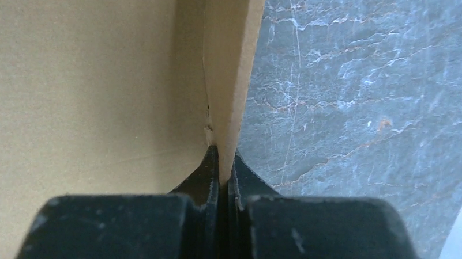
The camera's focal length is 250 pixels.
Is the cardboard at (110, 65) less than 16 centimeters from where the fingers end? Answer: yep
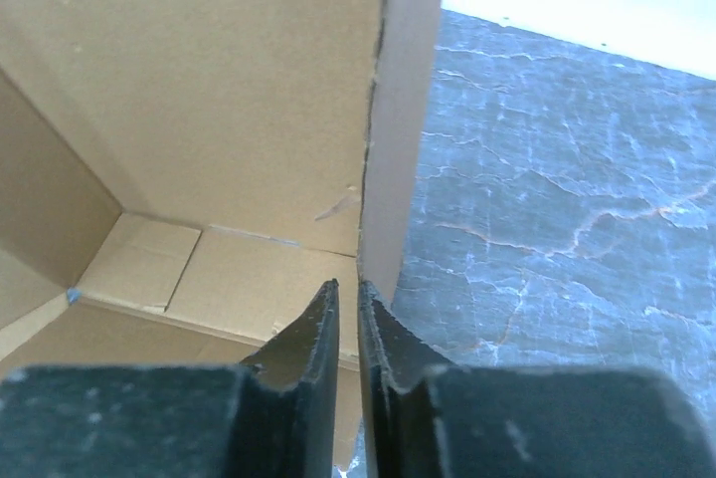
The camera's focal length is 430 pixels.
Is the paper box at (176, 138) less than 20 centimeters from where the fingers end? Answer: yep
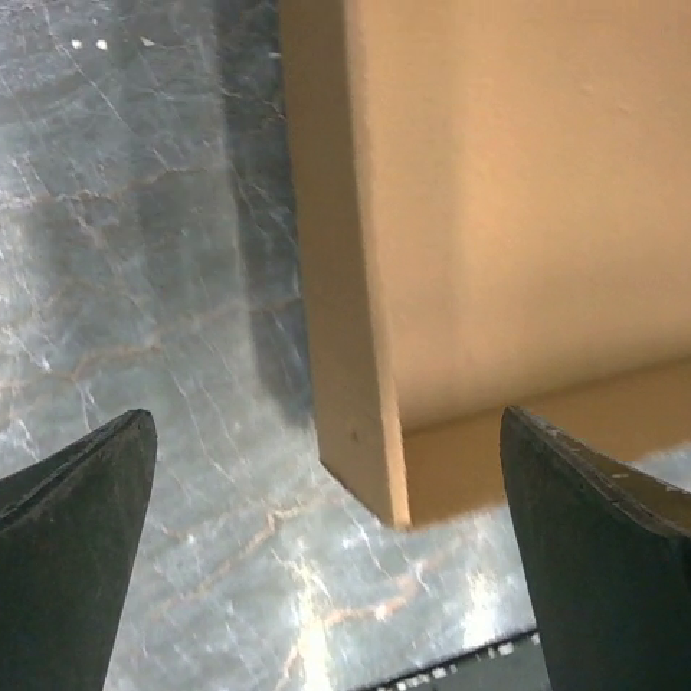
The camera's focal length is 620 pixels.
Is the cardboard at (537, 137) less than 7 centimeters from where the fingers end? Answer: nope
